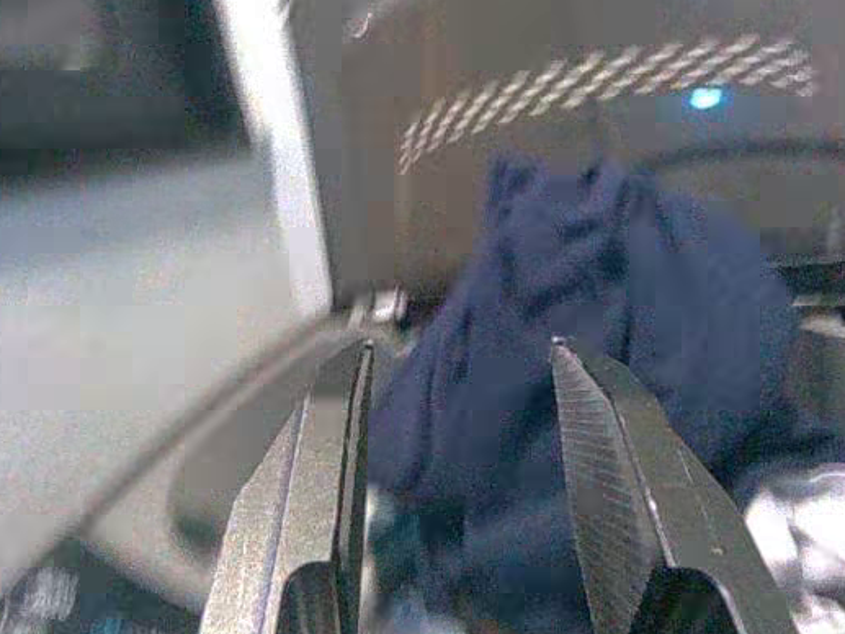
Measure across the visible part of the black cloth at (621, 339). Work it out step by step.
Actual size ≈ 20.9 cm
Endpoints: (386, 487), (760, 253)
Size in pixels = √((760 − 386)² + (487 − 253)²) = 441 px
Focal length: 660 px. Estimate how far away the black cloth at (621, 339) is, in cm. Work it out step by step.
Depth = focal length × actual size ÷ size in pixels = 660 × 20.9 ÷ 441 = 31.3 cm
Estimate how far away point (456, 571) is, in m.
0.283
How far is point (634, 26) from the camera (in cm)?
41.8
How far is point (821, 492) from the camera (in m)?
0.244
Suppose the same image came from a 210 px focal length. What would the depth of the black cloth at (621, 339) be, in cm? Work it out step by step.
Depth = focal length × actual size ÷ size in pixels = 210 × 20.9 ÷ 441 = 10.0 cm
